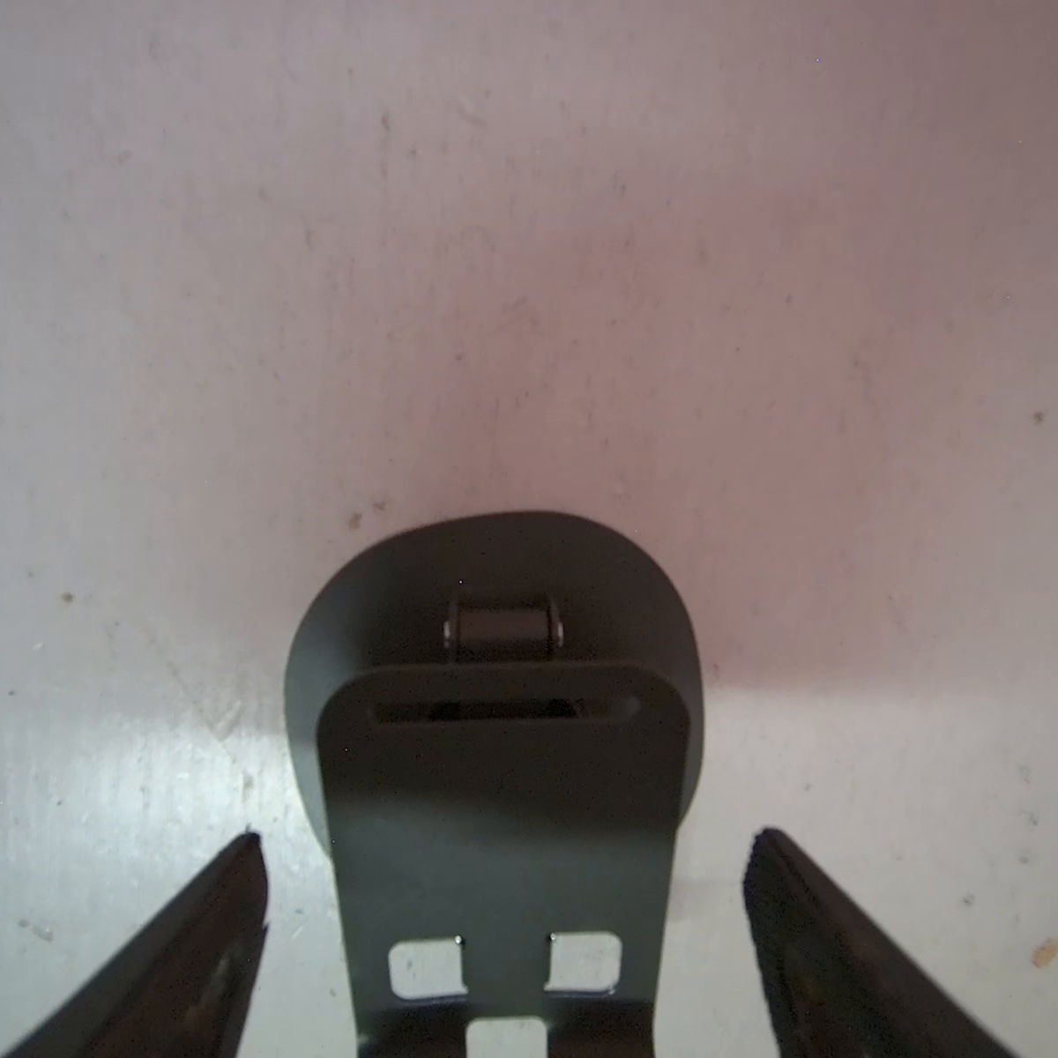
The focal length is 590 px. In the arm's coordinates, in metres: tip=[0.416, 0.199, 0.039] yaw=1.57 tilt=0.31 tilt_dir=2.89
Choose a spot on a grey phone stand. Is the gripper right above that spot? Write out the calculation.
Grey phone stand: pixel (502, 778)
Spot straight below the gripper: (517, 861)
Offset right in the picture ≈ -0.003 m
Offset up in the picture ≈ 0.016 m
Picture right, in the arm's axes = (cos(yaw), sin(yaw)) = (cos(1.57), sin(1.57)) = (0.001, 1.000)
Picture up, in the arm's axes = (-sin(yaw), cos(yaw)) = (-1.000, 0.001)
Move = offset right · picture right + offset up · picture up = -0.003 · (0.001, 1.000) + 0.016 · (-1.000, 0.001) = (-0.016, -0.003) m
New position = tip + move = (0.416, 0.199) + (-0.016, -0.003) = (0.400, 0.196) m
Distance to move = √((-0.016)² + (-0.003)²) = 0.016 m
Lined up (within 0.02 m)? 0.016 < 0.02, so yes
